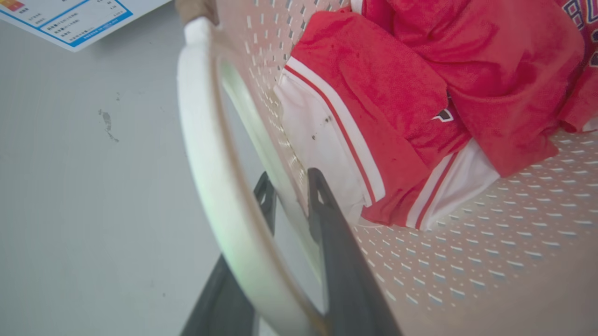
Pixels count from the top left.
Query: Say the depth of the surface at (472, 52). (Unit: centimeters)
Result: The surface at (472, 52) lies at roughly 17cm from the camera.
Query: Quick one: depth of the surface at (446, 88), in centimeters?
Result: The distance from the camera to the surface at (446, 88) is 19cm.
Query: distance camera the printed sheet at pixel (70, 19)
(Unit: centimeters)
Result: Looking through the camera, the printed sheet at pixel (70, 19) is about 21cm away.
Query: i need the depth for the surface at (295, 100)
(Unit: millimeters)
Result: From the viewpoint of this photo, the surface at (295, 100) is 207mm away.
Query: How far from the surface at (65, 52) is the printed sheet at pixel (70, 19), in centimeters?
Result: A straight line from the printed sheet at pixel (70, 19) to the surface at (65, 52) would be 8cm long.
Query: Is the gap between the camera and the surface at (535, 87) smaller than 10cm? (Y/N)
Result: N
